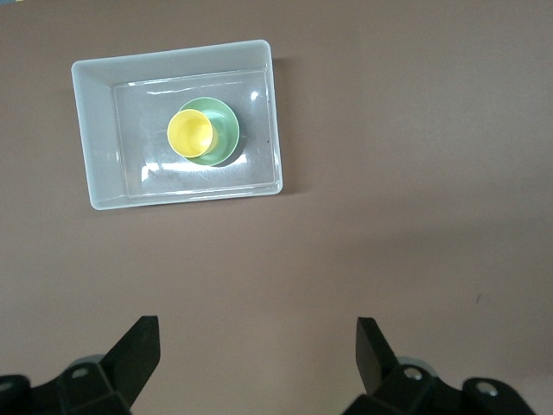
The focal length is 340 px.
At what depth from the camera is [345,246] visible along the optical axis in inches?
25.19

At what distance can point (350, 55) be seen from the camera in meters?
0.606

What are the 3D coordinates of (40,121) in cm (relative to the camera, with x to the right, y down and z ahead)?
(-45.7, -17.2, 63.4)

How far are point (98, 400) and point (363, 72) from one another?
63.4 centimetres

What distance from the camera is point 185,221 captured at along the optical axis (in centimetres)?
64.5

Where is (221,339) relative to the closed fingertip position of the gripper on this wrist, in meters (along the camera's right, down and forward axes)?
(-0.105, 0.194, 0.502)

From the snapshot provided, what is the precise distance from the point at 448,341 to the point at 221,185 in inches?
21.10

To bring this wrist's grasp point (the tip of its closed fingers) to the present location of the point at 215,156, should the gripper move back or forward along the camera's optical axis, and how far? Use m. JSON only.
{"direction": "forward", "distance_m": 0.404}

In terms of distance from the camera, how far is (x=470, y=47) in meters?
0.597

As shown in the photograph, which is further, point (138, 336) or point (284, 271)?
point (284, 271)

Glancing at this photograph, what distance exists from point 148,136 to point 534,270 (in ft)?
2.551

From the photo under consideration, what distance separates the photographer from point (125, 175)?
639 millimetres

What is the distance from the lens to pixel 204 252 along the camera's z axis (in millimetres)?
650

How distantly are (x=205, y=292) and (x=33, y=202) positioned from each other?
380 mm

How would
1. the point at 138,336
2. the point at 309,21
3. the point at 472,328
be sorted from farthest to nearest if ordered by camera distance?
the point at 472,328 → the point at 309,21 → the point at 138,336

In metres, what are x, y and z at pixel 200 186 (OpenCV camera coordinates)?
(-0.149, -0.047, 0.638)

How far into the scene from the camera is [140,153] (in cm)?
63.4

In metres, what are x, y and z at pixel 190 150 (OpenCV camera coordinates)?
(-0.143, -0.097, 0.538)

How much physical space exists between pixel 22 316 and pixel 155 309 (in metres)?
0.278

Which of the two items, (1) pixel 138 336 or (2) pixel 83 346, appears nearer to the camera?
(1) pixel 138 336

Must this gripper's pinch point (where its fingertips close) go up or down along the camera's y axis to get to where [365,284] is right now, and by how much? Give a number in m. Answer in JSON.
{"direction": "down", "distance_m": 0.080}

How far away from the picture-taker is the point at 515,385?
0.658m

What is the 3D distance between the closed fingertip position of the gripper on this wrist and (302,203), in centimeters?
48.0

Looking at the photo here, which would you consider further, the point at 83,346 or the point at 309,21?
the point at 83,346

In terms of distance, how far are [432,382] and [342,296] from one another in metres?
0.566

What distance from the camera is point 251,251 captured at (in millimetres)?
647

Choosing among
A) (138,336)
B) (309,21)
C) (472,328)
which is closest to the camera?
(138,336)
